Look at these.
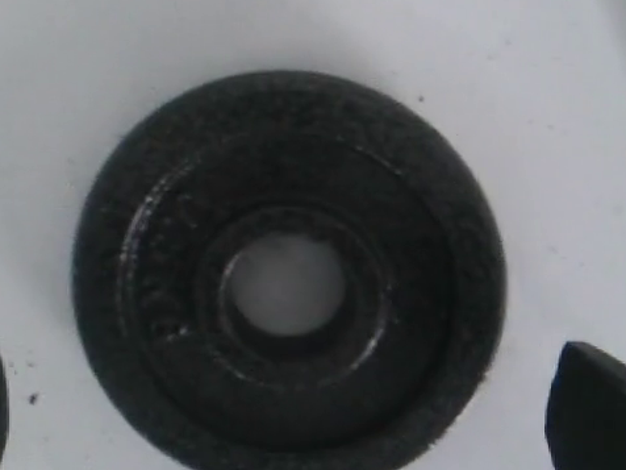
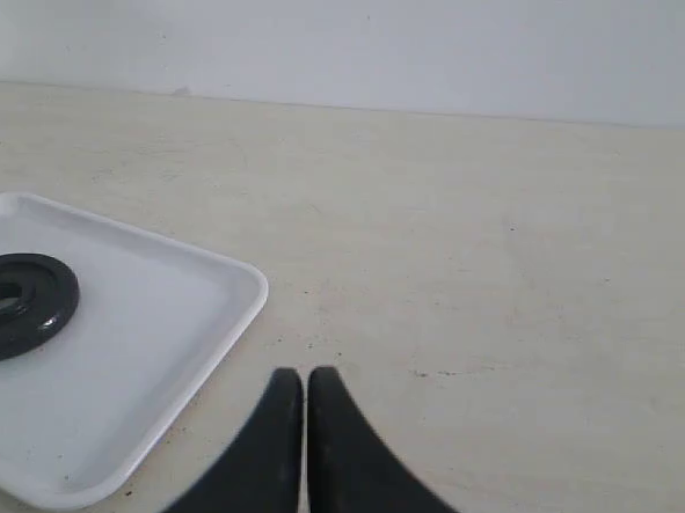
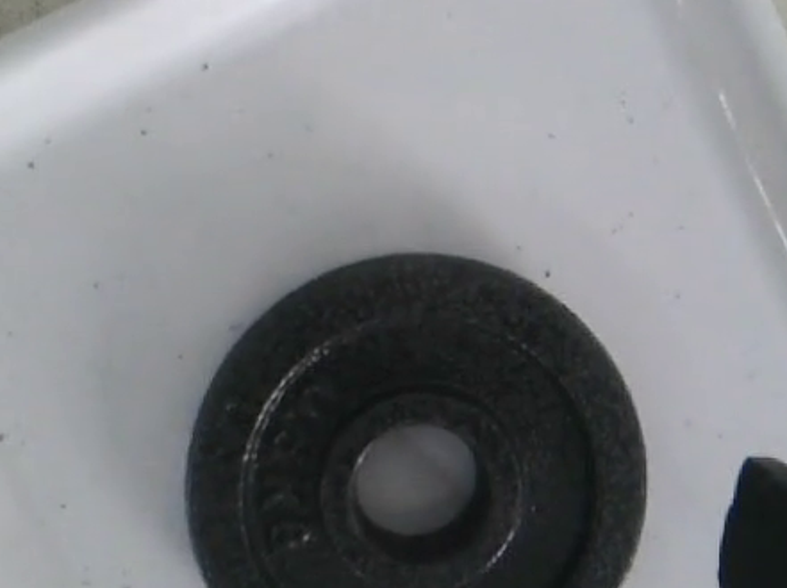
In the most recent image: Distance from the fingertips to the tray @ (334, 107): 9 centimeters.
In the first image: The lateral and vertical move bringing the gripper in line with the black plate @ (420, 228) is 3 centimeters right and 2 centimeters up.
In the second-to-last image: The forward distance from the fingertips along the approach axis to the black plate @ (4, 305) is 24 centimeters.
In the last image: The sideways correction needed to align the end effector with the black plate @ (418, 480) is 1 centimeter right.
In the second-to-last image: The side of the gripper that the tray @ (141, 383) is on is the left.
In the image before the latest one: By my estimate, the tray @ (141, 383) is 33 centimeters from the camera.
